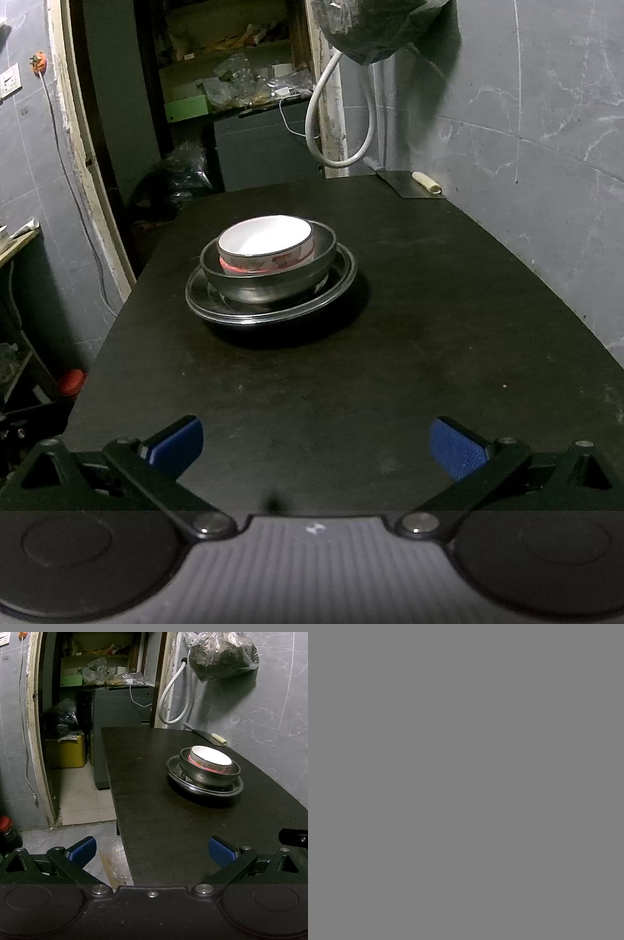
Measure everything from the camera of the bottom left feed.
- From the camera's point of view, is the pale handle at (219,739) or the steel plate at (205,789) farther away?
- the pale handle
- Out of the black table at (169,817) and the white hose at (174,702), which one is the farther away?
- the white hose
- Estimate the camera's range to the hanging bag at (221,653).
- 43.8 cm
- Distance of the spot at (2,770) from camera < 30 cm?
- no
